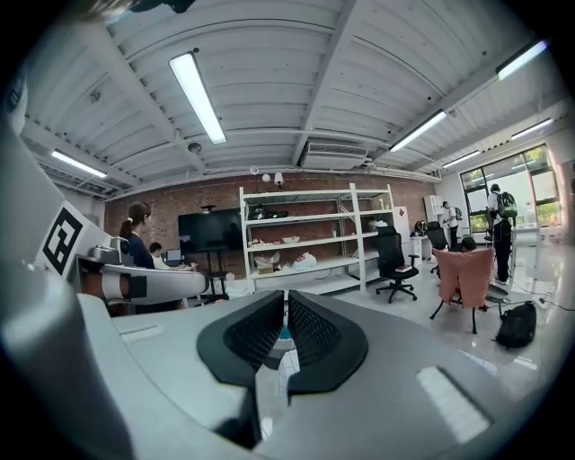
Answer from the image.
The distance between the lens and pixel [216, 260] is 2.41 meters.
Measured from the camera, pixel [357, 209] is 2.29 meters away.
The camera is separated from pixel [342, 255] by 2.79 meters.
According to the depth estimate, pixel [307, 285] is 2.43 meters from the camera.
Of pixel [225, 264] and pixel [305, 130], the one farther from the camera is pixel [225, 264].
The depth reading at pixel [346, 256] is 2.65 meters.
